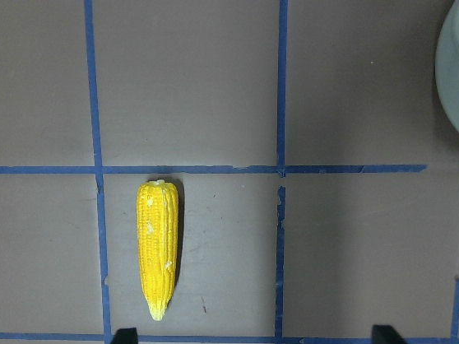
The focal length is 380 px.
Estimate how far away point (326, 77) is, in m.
0.478
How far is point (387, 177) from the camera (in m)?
0.496
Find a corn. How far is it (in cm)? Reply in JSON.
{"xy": [159, 248], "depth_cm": 47.7}
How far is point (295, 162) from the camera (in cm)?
49.7
